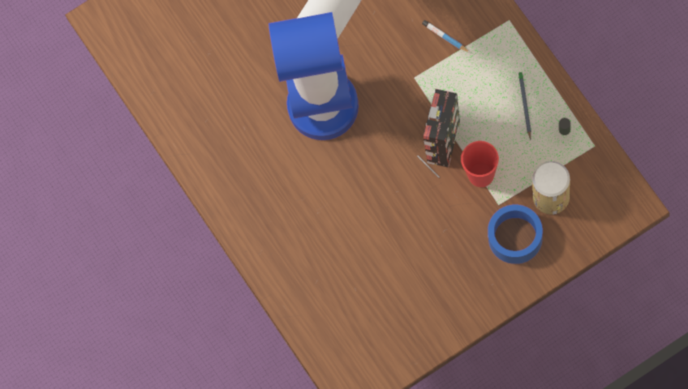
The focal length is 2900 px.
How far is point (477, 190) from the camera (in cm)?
527.0
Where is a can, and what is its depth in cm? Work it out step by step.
Pixel: (551, 187)
Edges: (533, 188), (569, 188)
Size in pixels = 569 - 533 = 36 px
Actual size ≈ 6.3 cm
Distance = focal length * actual size / size in pixels = 2900 * 6.3 / 36 = 507.5 cm
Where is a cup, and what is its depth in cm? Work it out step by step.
Pixel: (479, 163)
Edges: (479, 141), (479, 186)
Size in pixels = 186 - 141 = 45 px
Actual size ≈ 8.5 cm
Distance = focal length * actual size / size in pixels = 2900 * 8.5 / 45 = 547.8 cm
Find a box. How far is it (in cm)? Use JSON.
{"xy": [441, 127], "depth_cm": 513.4}
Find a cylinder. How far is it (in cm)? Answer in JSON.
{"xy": [565, 126], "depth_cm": 525.1}
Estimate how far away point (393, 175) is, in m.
5.289
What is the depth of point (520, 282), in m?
5.215
